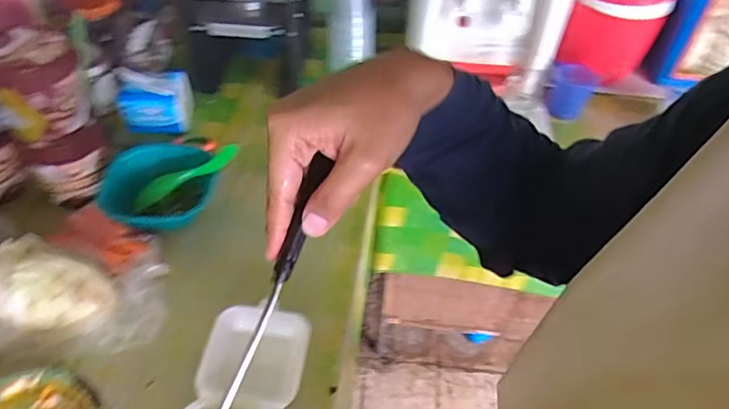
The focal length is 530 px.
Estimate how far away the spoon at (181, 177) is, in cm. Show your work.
Edge pixels: (134, 202), (239, 148)
Physical span parallel to the image plane ≈ 19.1 cm
Span in pixels = √((239 - 134)² + (202 - 148)²) = 118 px
Distance = focal length × physical span / span in pixels = 530 × 19.1 / 118 = 85.8 cm
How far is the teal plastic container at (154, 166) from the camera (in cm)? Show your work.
Edge pixels: (98, 189), (212, 189)
Physical span parallel to the image plane ≈ 18.4 cm
Span in pixels = 212 - 98 = 114 px
Distance = focal length × physical span / span in pixels = 530 × 18.4 / 114 = 85.5 cm
